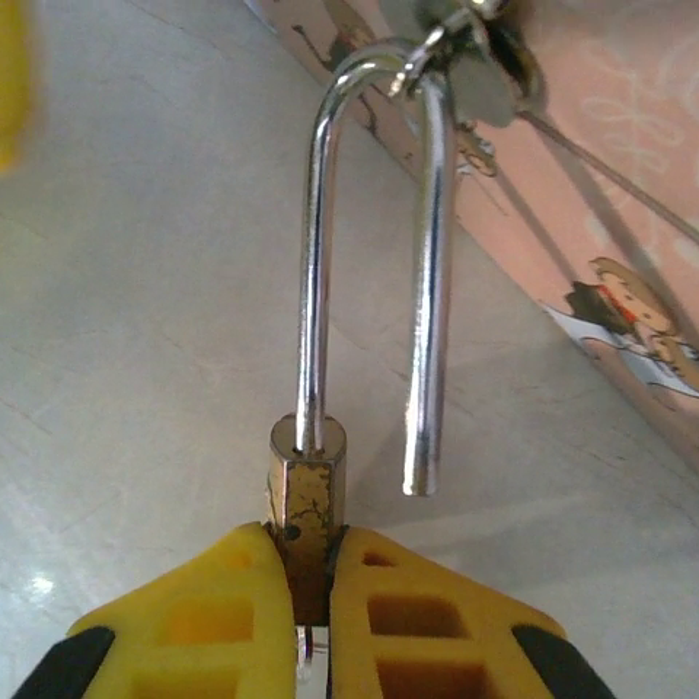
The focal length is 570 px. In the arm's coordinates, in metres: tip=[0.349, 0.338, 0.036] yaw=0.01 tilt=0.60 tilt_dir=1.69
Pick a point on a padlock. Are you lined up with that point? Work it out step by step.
Padlock: at (306, 472)
Where the gripper would land if lowered vertically: (319, 542)
Error right in the picture ~ 0.000 m
Error up in the picture ~ 0.016 m
Picture right, in the arm's axes = (cos(yaw), sin(yaw)) = (cos(0.01), sin(0.01)) = (1.000, 0.010)
Picture up, in the arm's axes = (-sin(yaw), cos(yaw)) = (-0.010, 1.000)
Move = error right * picture right + error up * picture up = 0.000 * (1.000, 0.010) + 0.016 * (-0.010, 1.000) = (0.000, 0.016) m
Goal = tip + move = (0.349, 0.338) + (0.000, 0.016) = (0.349, 0.354) m
Length of the move = sqrt(0.000**2 + 0.016**2) = 0.016 m
Lined up (within 0.02 m)? 0.016 < 0.02, so yes
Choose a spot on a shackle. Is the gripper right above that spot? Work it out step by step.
Shackle: at (425, 291)
Where the gripper would land if lowered vertically: (319, 542)
Error right in the picture ~ 0.016 m
Error up in the picture ~ 0.038 m
Picture right, in the arm's axes = (cos(yaw), sin(yaw)) = (cos(0.01), sin(0.01)) = (1.000, 0.010)
Picture up, in the arm's axes = (-sin(yaw), cos(yaw)) = (-0.010, 1.000)
Move = error right * picture right + error up * picture up = 0.016 * (1.000, 0.010) + 0.038 * (-0.010, 1.000) = (0.016, 0.038) m
Goal = tip + move = (0.349, 0.338) + (0.016, 0.038) = (0.365, 0.376) m
Length of the move = sqrt(0.016**2 + 0.038**2) = 0.041 m
Lined up (within 0.02 m)? 0.041 >= 0.02, so no
